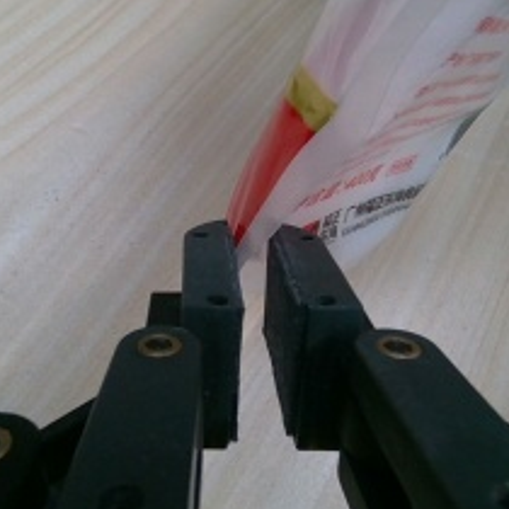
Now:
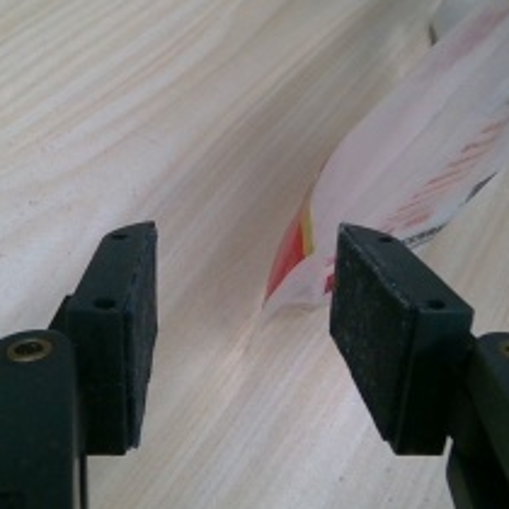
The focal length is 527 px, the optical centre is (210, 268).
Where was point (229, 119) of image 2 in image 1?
[170, 98]
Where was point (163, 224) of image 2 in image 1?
[92, 231]
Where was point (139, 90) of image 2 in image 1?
[61, 69]
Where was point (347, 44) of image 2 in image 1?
out of view
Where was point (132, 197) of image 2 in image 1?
[53, 201]
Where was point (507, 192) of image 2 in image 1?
[495, 163]
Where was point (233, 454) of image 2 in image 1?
hidden
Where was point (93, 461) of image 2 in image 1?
out of view
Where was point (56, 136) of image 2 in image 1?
out of view
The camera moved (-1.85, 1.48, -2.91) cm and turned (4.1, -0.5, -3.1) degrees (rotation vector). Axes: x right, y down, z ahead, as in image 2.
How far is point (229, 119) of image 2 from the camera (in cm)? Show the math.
In image 1: (170, 98)
Lens distortion: small
With the camera's turn undone = (170, 98) rotated by (-4.1, 0.5, 3.1) degrees = (183, 137)
Disparity in x = 183 − 229 = -46 px
Pixels from centre = 183 − 210 = -27 px
Depth = (focal length × move right − pixels from centre × move ahead) ÷ disparity = (527 × (-1.85) − (-27) × (-2.91)) ÷ (-46) = (-974.95 − 78.57) ÷ (-46) = -1053.52 ÷ (-46) = 22.9 cm
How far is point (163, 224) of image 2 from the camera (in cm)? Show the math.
In image 1: (92, 231)
Lens distortion: small
With the camera's turn undone = (92, 231) rotated by (-4.1, 0.5, 3.1) degrees = (98, 263)
Disparity in x = 98 − 163 = -65 px
Pixels from centre = 98 − 210 = -112 px
Depth = (focal length × move right − pixels from centre × move ahead) ÷ disparity = (527 × (-1.85) − (-112) × (-2.91)) ÷ (-65) = (-974.95 − 325.92) ÷ (-65) = -1300.87 ÷ (-65) = 20.0 cm
